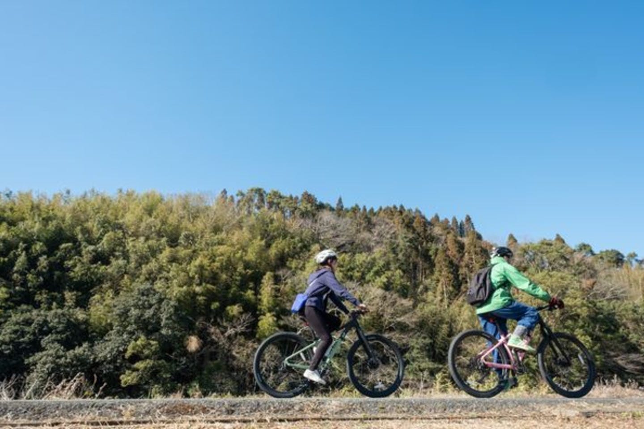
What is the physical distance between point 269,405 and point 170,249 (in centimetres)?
3494

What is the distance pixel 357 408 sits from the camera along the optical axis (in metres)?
4.47

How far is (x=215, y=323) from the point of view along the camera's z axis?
114 ft

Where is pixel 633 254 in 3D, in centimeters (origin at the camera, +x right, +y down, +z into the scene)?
(5281, 687, 7950)

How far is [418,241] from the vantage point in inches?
2344

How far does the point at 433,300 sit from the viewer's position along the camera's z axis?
42.8 meters

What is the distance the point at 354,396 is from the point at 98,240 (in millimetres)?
36755

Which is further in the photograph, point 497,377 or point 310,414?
point 497,377

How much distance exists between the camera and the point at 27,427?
3.66 metres

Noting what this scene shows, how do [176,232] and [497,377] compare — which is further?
[176,232]

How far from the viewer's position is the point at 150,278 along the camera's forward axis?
35.2 m

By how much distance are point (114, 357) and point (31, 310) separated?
7.43 metres

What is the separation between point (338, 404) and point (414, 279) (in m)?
51.9

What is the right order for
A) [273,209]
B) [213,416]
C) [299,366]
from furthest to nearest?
[273,209] > [299,366] > [213,416]

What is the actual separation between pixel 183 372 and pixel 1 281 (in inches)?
555

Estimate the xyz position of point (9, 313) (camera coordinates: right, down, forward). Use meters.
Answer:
(-20.07, 6.33, 30.03)

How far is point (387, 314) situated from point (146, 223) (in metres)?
21.8

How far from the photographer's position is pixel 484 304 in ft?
19.2

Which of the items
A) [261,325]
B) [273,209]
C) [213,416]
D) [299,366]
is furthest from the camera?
[273,209]

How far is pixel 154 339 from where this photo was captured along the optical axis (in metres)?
29.7

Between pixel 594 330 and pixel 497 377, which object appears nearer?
pixel 497 377

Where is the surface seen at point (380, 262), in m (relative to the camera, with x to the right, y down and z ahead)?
(5.33, 4.36, 42.44)

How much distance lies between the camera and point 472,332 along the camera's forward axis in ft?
19.4
